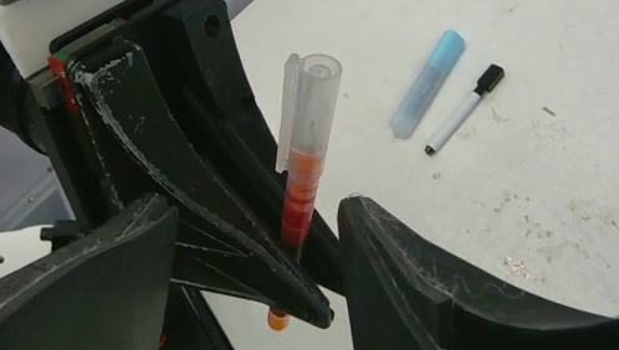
Input: What depth would a depth sensor at the camera report for the spot at pixel (397, 71), in cm? Answer in JSON.
Output: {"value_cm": 56.1}
Input: What depth would a depth sensor at the camera report for the spot at pixel (367, 132), in cm? Answer in JSON.
Output: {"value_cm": 54.3}
Input: What depth would a depth sensor at the camera report for the spot at pixel (495, 121), in cm? Answer in JSON.
Output: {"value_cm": 49.6}
Input: What depth would a depth sensor at the camera report for the spot at pixel (211, 170), in cm? Answer in JSON.
Output: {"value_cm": 18.6}
